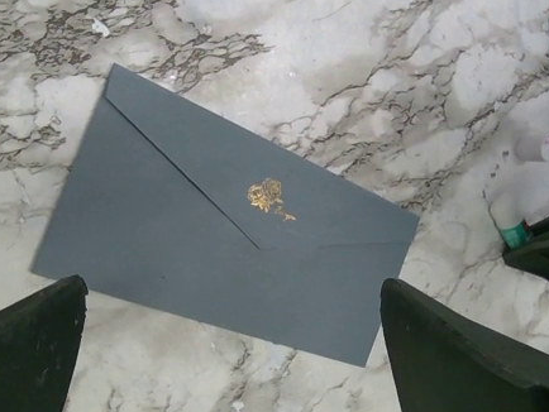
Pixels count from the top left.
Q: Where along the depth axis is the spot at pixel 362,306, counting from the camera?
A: 32.9 centimetres.
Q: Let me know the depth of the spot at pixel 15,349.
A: 10.2 centimetres.
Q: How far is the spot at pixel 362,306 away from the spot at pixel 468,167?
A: 13.0 centimetres.
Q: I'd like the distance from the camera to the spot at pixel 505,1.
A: 36.7 centimetres.
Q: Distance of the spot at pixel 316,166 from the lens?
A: 30.4 centimetres.
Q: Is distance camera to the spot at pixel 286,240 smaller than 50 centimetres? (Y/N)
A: Y.
